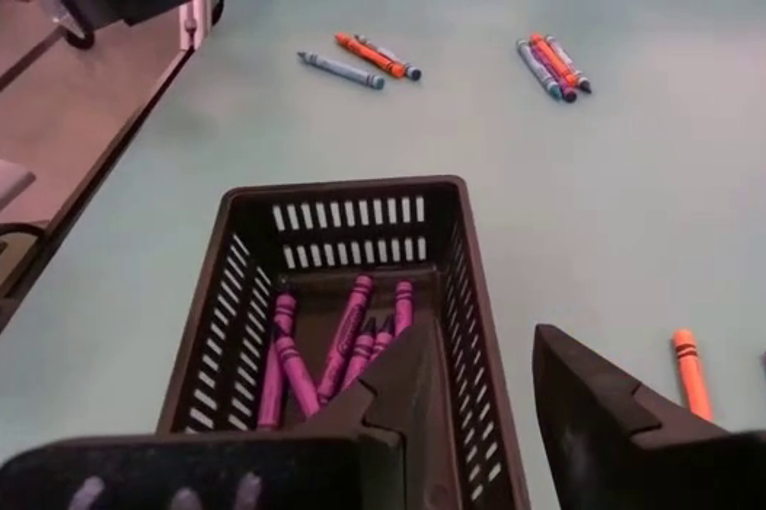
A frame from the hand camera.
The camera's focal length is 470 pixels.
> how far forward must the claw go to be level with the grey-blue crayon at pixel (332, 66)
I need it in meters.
around 0.317 meters
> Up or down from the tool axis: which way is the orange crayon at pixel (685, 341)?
down
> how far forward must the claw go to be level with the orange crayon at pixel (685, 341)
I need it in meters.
around 0.102 meters
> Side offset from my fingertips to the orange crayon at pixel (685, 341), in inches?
4.1 inches right
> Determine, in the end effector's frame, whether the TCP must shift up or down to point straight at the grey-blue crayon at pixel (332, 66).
up
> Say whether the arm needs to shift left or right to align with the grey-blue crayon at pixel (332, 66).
left
